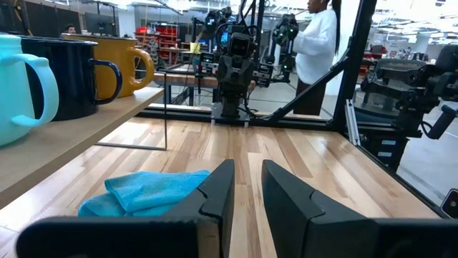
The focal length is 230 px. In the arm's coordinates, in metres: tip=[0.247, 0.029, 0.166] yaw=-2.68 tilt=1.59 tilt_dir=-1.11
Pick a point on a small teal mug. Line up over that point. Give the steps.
Small teal mug: at (16, 106)
Where the gripper would land: below the image
Gap right in the image: about -0.189 m
Gap up in the image: about 0.089 m
Image right, in the arm's axes = (cos(yaw), sin(yaw)) = (cos(-2.68), sin(-2.68)) = (-0.895, -0.445)
Image up, in the arm's axes = (-sin(yaw), cos(yaw)) = (0.445, -0.895)
Move = gap right * image right + gap up * image up = -0.189 * (-0.895, -0.445) + 0.089 * (0.445, -0.895) = (0.209, 0.004) m
Target = tip + move = (0.247, 0.029) + (0.209, 0.004) = (0.456, 0.033) m
Distance to move = sqrt(0.209^2 + 0.004^2) = 0.209 m
Lined up already (within 0.02 m)? 0.209 >= 0.02, so no
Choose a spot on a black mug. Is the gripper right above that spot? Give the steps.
Black mug: at (69, 54)
Where the gripper would land: below the image
Gap right in the image: about -0.194 m
Gap up in the image: about 0.170 m
Image right, in the arm's axes = (cos(yaw), sin(yaw)) = (cos(-2.68), sin(-2.68)) = (-0.895, -0.445)
Image up, in the arm's axes = (-sin(yaw), cos(yaw)) = (0.445, -0.895)
Move = gap right * image right + gap up * image up = -0.194 * (-0.895, -0.445) + 0.170 * (0.445, -0.895) = (0.249, -0.066) m
Target = tip + move = (0.247, 0.029) + (0.249, -0.066) = (0.496, -0.037) m
Distance to move = sqrt(0.249^2 + (-0.066)^2) = 0.258 m
Lined up (within 0.02 m)? 0.258 >= 0.02, so no
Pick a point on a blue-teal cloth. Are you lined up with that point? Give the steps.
Blue-teal cloth: at (145, 193)
Where the gripper would land: below the image
Gap right in the image: about -0.121 m
Gap up in the image: about 0.179 m
Image right, in the arm's axes = (cos(yaw), sin(yaw)) = (cos(-2.68), sin(-2.68)) = (-0.895, -0.445)
Image up, in the arm's axes = (-sin(yaw), cos(yaw)) = (0.445, -0.895)
Move = gap right * image right + gap up * image up = -0.121 * (-0.895, -0.445) + 0.179 * (0.445, -0.895) = (0.188, -0.106) m
Target = tip + move = (0.247, 0.029) + (0.188, -0.106) = (0.435, -0.077) m
Distance to move = sqrt(0.188^2 + (-0.106)^2) = 0.216 m
Lined up (within 0.02 m)? 0.216 >= 0.02, so no
